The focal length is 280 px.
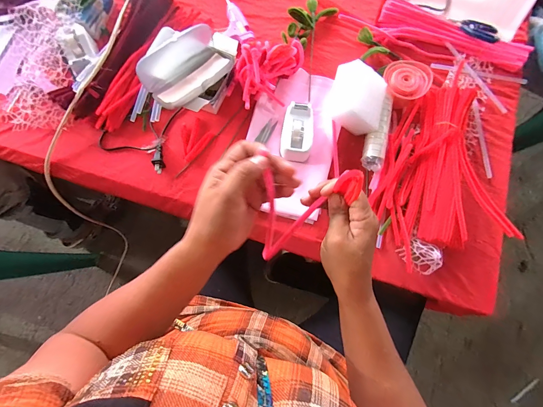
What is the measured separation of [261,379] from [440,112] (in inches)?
20.49

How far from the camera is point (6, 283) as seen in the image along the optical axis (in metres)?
0.985

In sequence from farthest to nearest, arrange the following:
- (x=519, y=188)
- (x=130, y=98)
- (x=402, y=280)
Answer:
(x=519, y=188) > (x=130, y=98) > (x=402, y=280)

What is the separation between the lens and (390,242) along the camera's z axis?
0.478m

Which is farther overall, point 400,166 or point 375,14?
point 375,14

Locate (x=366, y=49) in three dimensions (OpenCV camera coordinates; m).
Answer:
(0.191, -0.311, 0.546)

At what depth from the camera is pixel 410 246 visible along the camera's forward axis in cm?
46.2

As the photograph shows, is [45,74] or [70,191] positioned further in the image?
[70,191]

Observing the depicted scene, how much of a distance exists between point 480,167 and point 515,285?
0.729 m

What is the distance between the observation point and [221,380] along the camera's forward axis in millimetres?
219

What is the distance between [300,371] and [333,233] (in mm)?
132

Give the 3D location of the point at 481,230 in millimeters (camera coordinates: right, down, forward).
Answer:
(373, 47, 488)

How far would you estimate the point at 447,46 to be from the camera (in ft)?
1.820

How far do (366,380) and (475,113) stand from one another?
20.67 inches

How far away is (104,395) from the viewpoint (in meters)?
0.197

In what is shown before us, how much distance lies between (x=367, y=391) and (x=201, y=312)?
0.266 meters

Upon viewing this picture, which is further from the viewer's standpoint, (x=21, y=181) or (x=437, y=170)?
(x=21, y=181)

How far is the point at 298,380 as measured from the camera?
0.800 feet

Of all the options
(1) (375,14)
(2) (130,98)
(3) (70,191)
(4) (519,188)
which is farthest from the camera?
(4) (519,188)

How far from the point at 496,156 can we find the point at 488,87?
0.148 meters

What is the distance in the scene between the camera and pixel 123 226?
3.357 ft

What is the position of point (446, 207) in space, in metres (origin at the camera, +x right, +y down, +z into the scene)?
(0.290, 0.006, 0.456)

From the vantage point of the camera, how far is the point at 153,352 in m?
0.233
